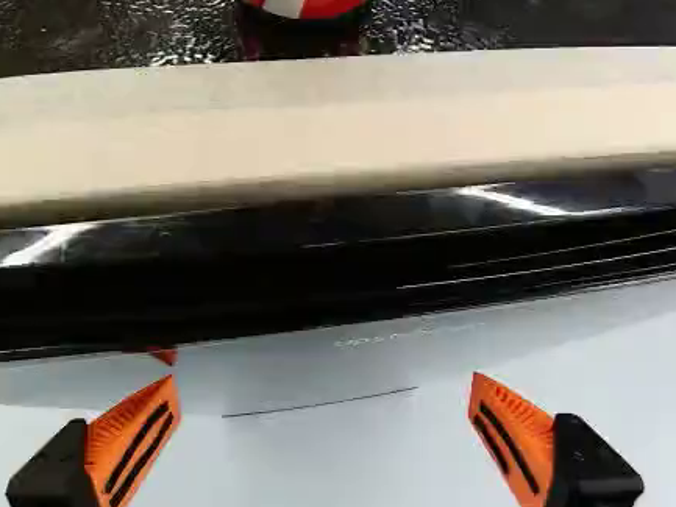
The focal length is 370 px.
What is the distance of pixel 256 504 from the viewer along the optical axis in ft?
2.364

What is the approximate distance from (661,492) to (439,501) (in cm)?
53.4

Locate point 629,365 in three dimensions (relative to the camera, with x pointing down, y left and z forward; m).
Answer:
(0.288, -0.746, 0.940)

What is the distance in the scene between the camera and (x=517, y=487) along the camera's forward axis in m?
0.129

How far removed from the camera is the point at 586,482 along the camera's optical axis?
107mm

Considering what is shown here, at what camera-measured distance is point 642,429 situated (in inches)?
34.29

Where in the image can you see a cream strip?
(434,108)

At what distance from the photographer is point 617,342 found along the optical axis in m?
0.975

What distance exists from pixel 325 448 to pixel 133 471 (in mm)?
748

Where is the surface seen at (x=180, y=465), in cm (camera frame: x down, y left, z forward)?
(45.9, 34.2, 73.9)

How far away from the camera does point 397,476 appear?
774 millimetres

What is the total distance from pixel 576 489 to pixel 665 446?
1116 mm

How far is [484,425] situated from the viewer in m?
0.159

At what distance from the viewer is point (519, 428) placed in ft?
0.434
